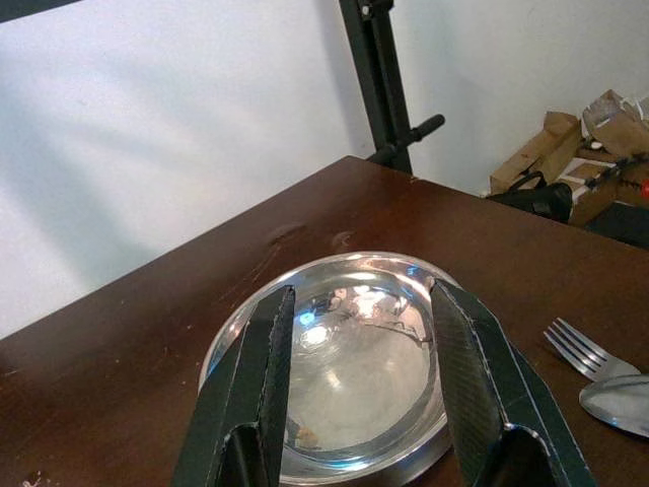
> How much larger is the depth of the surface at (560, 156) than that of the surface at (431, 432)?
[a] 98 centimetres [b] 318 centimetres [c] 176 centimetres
a
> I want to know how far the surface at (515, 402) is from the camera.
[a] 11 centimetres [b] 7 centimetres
b
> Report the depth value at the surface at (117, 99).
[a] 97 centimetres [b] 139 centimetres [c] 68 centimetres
c
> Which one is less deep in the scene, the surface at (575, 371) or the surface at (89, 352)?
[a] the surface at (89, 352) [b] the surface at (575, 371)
b
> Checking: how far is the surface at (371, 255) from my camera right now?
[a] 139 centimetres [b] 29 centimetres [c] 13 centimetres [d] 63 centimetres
b
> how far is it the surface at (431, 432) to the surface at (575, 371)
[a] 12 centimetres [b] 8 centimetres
a
